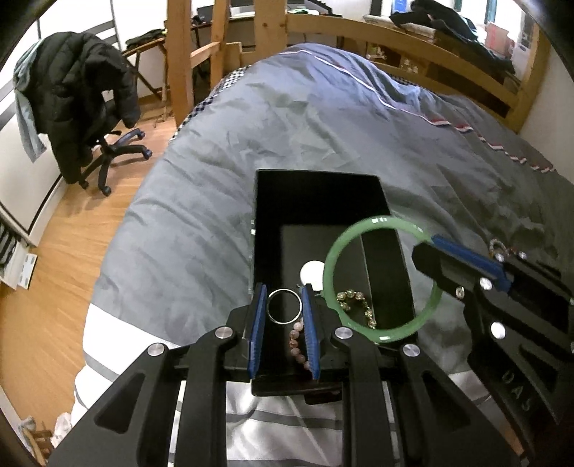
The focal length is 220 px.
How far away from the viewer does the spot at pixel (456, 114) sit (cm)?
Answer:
Approx. 36.4 cm.
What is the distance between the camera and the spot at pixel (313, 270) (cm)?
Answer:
Approx. 21.4 cm.
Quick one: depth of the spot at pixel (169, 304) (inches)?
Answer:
Approx. 6.0 in.
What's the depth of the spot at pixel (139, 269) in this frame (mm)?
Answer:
Approx. 156 mm.
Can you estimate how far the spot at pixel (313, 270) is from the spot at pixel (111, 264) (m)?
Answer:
Approx. 0.194 m.
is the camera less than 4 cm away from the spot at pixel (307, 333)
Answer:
No.
